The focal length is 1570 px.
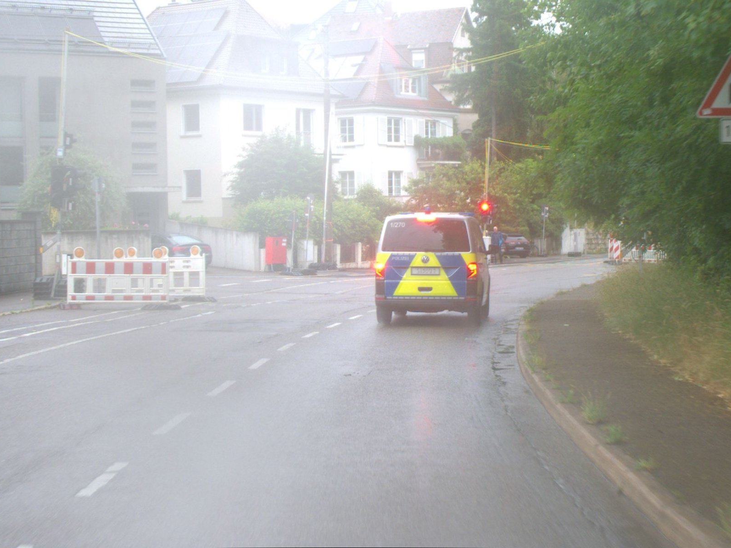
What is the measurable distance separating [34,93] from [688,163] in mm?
46111

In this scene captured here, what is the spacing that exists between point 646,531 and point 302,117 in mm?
67379

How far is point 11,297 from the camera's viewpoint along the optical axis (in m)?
33.6

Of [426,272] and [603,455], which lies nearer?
[603,455]

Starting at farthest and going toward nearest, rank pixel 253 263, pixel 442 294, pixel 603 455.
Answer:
pixel 253 263, pixel 442 294, pixel 603 455

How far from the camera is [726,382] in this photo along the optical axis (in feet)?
49.3

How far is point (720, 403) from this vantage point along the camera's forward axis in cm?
1382

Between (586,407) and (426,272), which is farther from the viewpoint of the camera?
(426,272)

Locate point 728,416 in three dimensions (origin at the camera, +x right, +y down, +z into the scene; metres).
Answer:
(2.92, 1.14, 12.63)

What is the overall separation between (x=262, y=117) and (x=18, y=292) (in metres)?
38.2

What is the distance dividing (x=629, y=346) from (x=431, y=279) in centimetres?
641

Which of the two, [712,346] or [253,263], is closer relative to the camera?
[712,346]

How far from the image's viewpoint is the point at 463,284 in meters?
26.4

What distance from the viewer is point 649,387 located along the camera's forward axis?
15123 millimetres

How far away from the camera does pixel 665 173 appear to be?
1690 centimetres

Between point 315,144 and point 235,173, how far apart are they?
14.5ft

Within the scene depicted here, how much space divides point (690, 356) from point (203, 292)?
21.0 meters

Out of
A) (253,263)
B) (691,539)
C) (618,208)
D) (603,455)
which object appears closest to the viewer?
(691,539)

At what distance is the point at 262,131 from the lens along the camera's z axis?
72.5 metres

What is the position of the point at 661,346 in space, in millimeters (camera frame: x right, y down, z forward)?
(3764, 919, 19972)

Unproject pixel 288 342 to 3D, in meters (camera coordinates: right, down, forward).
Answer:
(-1.11, 0.97, 22.45)

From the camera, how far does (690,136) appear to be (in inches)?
664

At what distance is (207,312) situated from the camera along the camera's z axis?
30725 mm
